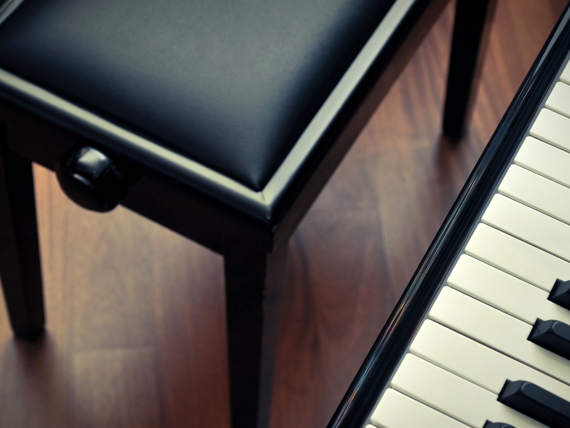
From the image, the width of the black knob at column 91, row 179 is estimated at 5.5 cm.
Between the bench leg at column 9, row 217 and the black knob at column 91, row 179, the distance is 21.0 cm.
